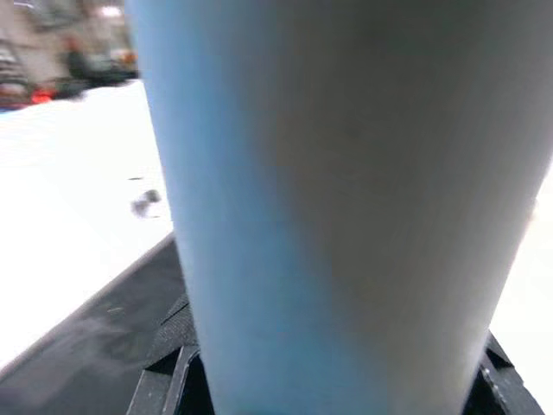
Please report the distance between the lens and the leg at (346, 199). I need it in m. It's roughly 0.040 m from the lens.
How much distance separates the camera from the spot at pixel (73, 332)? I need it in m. The depth is 0.355 m.
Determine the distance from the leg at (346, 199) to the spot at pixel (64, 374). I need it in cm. About 36.9 cm.
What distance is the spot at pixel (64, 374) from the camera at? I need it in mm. Roughly 311 mm.
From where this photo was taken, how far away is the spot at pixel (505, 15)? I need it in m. Around 0.034 m.
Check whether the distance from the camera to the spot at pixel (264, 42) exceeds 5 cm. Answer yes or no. no
